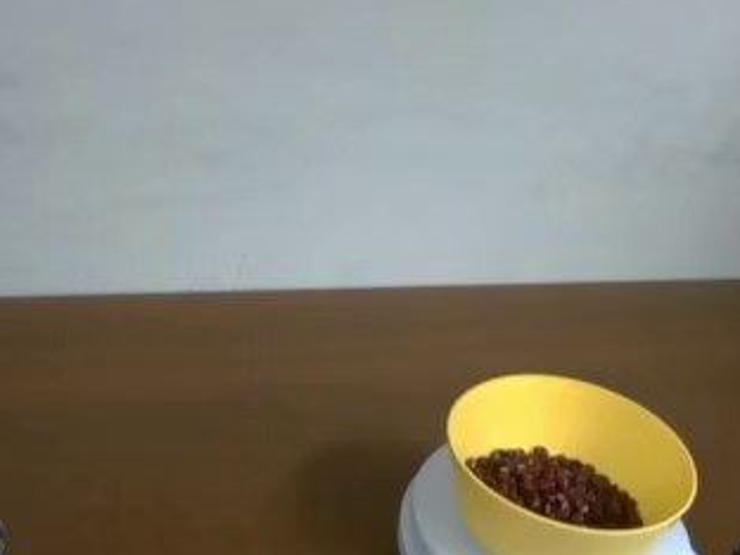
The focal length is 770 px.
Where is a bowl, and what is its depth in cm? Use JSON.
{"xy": [553, 411], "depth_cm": 42.4}
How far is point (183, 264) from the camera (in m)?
0.635
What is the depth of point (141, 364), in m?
0.541
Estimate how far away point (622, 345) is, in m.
0.659
